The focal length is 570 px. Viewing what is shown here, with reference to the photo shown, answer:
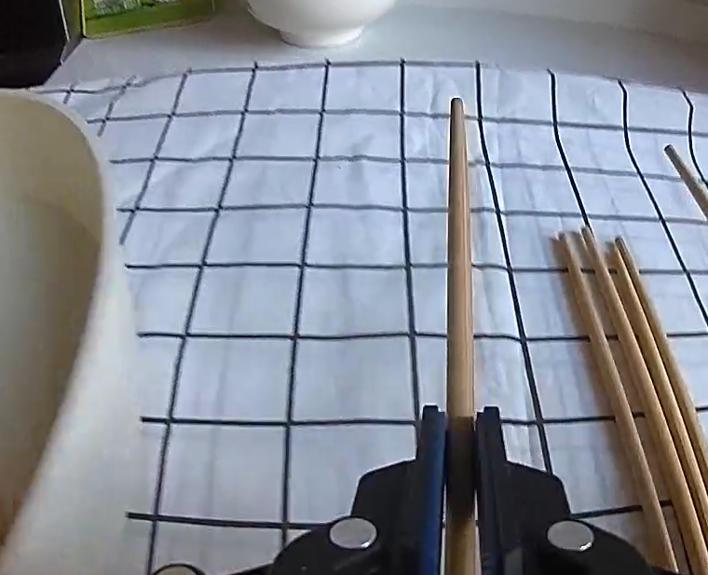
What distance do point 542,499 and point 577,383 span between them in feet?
0.458

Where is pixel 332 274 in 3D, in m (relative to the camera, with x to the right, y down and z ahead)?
(-0.010, -0.006, 0.252)

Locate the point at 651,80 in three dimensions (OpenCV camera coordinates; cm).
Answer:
(23.3, -16.8, 39.0)

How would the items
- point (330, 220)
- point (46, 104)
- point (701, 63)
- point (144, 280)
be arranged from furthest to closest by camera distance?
point (701, 63), point (330, 220), point (144, 280), point (46, 104)

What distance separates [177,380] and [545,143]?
24.1 cm

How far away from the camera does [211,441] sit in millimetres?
201

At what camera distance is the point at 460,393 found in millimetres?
129

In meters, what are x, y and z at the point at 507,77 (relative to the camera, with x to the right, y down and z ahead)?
(0.092, -0.131, 0.328)

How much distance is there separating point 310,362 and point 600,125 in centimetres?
23.5

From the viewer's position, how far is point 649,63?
41.2 centimetres

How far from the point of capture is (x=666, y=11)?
441 mm

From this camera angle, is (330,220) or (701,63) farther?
(701,63)

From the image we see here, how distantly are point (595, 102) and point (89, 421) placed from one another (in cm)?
32.4

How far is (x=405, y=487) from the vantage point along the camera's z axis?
0.093 m

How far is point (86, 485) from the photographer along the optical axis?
12.9cm

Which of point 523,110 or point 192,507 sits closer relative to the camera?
point 192,507

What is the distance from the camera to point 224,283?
0.820ft

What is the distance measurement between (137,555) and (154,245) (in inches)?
5.82

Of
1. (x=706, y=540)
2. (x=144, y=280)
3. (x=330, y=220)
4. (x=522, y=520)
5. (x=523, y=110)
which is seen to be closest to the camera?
(x=522, y=520)

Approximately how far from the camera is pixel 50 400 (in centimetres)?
18.5

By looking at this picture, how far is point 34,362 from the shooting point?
19.5cm

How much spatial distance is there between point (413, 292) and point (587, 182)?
131 millimetres

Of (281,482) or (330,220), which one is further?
(330,220)
